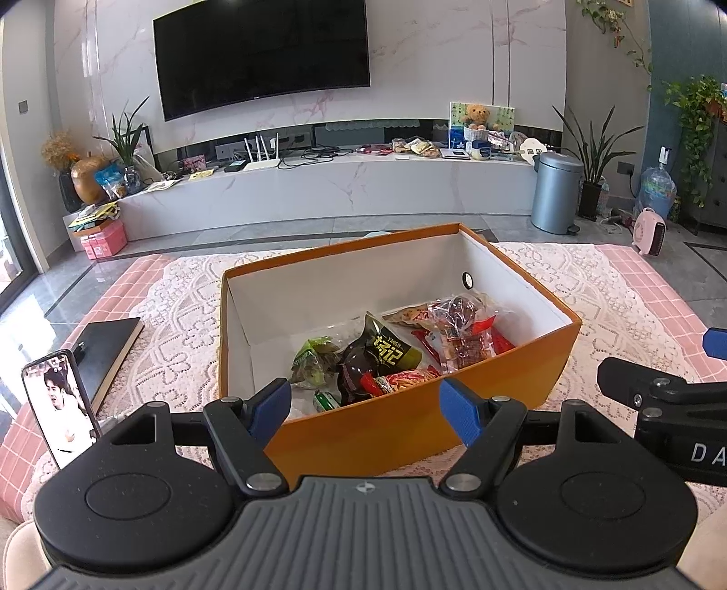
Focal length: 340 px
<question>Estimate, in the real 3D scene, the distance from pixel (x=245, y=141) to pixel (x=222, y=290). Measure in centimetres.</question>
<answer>~168 centimetres</answer>
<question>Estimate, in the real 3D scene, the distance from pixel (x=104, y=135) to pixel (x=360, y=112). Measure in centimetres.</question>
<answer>~168 centimetres</answer>
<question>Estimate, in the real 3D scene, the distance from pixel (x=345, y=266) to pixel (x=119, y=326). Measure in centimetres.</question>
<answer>~37 centimetres</answer>
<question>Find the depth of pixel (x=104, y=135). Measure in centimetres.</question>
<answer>Roughly 153 centimetres.</answer>
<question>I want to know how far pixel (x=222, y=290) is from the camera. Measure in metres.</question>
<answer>It's roughly 0.32 metres from the lens.</answer>
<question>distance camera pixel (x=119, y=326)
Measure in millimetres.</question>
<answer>Roughly 434 millimetres.</answer>
